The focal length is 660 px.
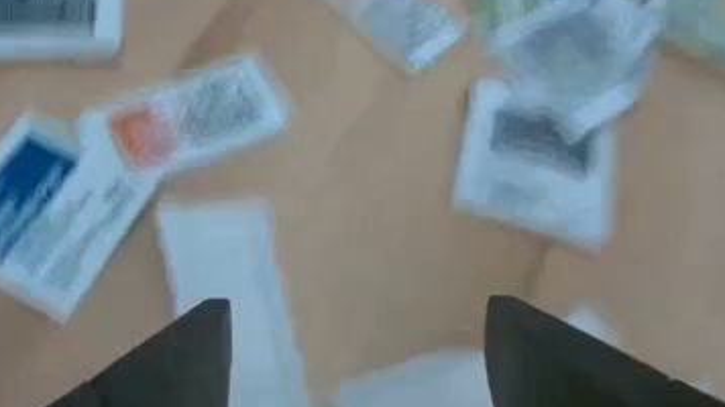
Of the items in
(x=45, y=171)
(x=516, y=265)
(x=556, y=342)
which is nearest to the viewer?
(x=556, y=342)

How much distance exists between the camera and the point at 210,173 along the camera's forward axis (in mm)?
205

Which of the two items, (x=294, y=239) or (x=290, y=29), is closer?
(x=294, y=239)

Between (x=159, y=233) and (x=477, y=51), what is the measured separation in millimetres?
136

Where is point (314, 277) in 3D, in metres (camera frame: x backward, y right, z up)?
(-0.198, -0.015, -0.022)

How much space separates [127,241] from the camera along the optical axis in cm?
18.9

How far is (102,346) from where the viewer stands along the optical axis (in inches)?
6.86

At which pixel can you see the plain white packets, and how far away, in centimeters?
(247, 351), 18.3 centimeters

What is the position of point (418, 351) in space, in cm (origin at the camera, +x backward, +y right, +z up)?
(-19.5, 1.6, -4.3)

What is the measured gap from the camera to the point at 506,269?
0.214m

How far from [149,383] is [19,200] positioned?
14.2 cm

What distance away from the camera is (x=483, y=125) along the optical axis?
237 millimetres

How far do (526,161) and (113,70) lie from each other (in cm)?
14.4

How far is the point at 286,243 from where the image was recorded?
201mm

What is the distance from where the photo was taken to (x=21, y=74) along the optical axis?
0.675 ft

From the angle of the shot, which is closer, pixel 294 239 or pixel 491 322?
pixel 491 322

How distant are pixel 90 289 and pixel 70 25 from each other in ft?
0.313

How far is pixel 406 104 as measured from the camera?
0.235 metres
